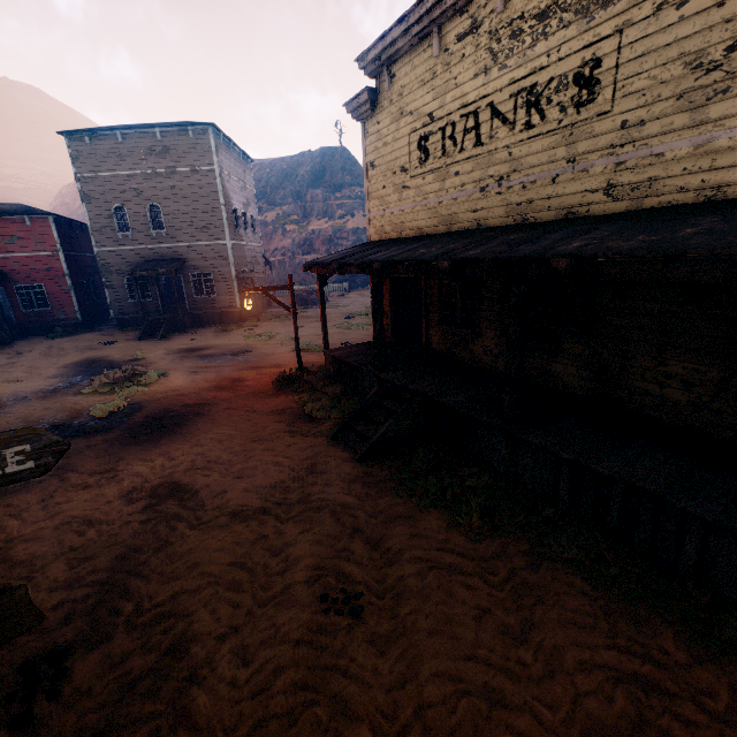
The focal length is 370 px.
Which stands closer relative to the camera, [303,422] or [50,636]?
[50,636]

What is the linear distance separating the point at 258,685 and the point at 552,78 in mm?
9337

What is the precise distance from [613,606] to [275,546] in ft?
13.7

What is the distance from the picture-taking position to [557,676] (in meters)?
3.43

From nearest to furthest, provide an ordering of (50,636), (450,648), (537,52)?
1. (450,648)
2. (50,636)
3. (537,52)

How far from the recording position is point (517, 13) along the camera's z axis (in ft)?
21.2

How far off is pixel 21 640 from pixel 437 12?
1221 cm

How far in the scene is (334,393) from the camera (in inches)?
421

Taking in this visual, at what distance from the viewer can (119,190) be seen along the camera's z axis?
21203 mm

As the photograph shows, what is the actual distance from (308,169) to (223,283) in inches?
1812

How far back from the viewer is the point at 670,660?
11.6 ft

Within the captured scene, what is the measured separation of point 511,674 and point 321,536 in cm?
280

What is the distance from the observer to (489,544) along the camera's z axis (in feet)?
16.5

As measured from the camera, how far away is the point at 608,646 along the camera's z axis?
3.69 metres

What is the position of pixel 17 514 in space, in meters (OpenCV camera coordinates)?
(-5.96, 2.48, 6.27)

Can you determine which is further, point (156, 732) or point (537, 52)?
point (537, 52)

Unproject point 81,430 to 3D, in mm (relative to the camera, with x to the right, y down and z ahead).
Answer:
(-7389, 1584, 9477)

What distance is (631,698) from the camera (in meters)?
3.25

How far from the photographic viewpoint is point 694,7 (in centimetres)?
462

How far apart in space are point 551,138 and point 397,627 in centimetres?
778

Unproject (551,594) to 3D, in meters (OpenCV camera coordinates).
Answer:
(2.10, 2.61, 4.25)

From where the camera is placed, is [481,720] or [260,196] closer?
[481,720]

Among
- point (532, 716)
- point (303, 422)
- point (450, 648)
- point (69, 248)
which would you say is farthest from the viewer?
point (69, 248)
